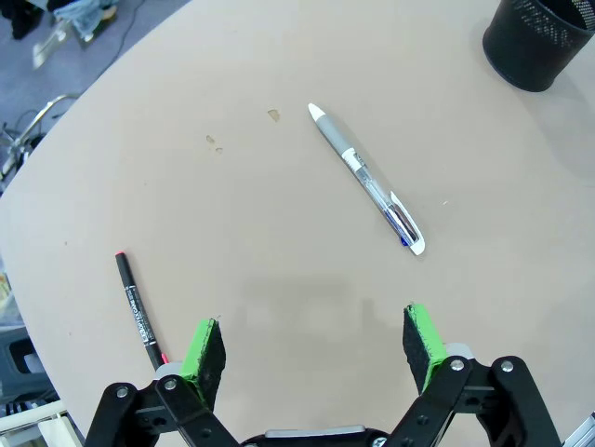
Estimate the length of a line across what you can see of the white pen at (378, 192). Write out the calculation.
Actual span ≈ 13.9 cm
Edge pixels: (314, 104), (422, 251)
Span in pixels = √((422 - 314)² + (251 - 104)²) = 182 px
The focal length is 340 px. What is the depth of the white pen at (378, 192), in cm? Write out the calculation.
Depth = focal length × actual span / span in pixels = 340 × 13.9 / 182 = 26.0 cm
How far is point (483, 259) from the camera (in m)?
0.23
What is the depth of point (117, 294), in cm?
27.5
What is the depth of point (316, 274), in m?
0.25
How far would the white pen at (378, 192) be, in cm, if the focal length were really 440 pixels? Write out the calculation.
Depth = focal length × actual span / span in pixels = 440 × 13.9 / 182 = 33.6 cm
